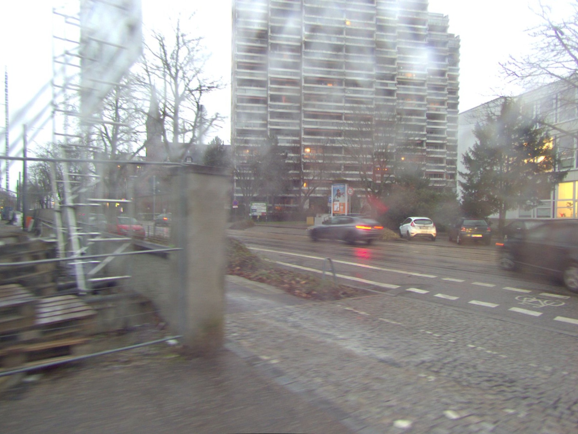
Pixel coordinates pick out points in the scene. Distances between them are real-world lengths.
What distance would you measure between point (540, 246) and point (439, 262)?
3344 millimetres

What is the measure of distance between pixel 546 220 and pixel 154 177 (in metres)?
28.9

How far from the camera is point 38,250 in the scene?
4968 millimetres

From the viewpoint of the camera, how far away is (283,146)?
6271cm

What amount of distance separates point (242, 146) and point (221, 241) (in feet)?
174

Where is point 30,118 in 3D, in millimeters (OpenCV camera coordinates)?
(-4173, -1529, 5559)

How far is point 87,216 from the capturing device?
8.93m

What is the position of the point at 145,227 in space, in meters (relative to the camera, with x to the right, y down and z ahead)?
(-2.23, 0.15, 5.40)

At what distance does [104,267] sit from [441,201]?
2603cm

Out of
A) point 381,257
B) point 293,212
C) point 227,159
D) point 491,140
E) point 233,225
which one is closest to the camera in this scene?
point 381,257

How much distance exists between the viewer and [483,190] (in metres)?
26.0

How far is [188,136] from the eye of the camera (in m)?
14.5

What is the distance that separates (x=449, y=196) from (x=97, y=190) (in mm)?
29970

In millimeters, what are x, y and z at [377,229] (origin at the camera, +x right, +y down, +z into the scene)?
(4543, 632, 18617)

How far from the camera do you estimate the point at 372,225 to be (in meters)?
18.5

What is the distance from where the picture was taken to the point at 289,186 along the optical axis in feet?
200

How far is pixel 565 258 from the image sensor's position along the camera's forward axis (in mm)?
8092

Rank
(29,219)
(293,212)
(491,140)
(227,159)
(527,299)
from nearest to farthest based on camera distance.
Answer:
(527,299), (491,140), (29,219), (227,159), (293,212)

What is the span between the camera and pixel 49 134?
24.4ft

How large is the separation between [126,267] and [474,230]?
63.5 feet

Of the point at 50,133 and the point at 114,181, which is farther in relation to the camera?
the point at 114,181

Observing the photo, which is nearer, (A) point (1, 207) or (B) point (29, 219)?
(B) point (29, 219)

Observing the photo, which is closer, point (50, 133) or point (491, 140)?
point (50, 133)
